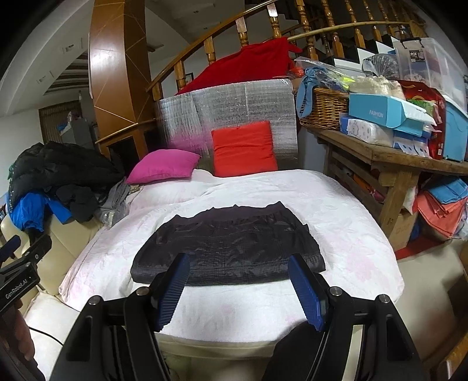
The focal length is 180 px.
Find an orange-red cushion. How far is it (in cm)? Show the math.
Pixel: (244, 148)
Endpoints: (213, 154), (273, 145)
Span in the image = √((273 - 213)² + (154 - 145)²) = 61 px
Physical span ≈ 39.2 cm
Depth = focal length × physical span / span in the image = 180 × 39.2 / 61 = 115.7 cm
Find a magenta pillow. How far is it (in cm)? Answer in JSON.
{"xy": [162, 166], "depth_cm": 87.3}
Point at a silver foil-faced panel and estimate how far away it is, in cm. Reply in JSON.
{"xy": [228, 103], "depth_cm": 107.8}
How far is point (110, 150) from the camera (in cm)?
99.4
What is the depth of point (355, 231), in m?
0.494
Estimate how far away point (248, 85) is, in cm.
99.4
